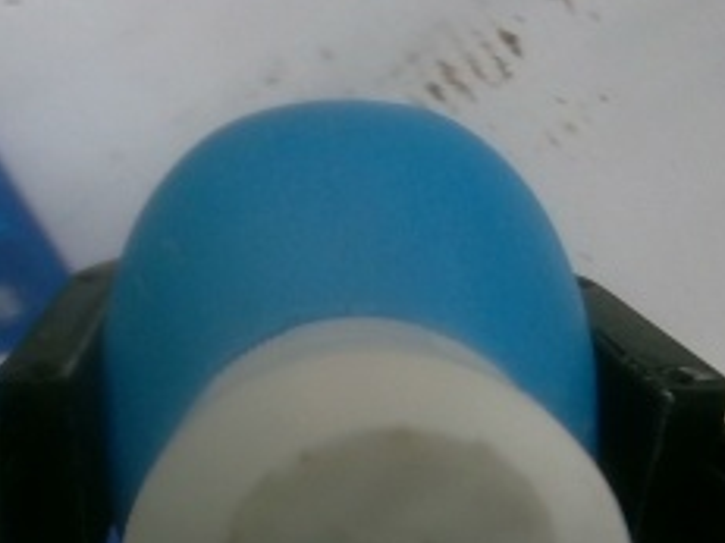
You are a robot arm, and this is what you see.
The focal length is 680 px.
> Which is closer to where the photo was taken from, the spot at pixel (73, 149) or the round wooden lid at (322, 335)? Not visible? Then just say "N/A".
N/A
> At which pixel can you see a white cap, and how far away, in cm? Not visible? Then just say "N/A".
(378, 535), 5.6 centimeters
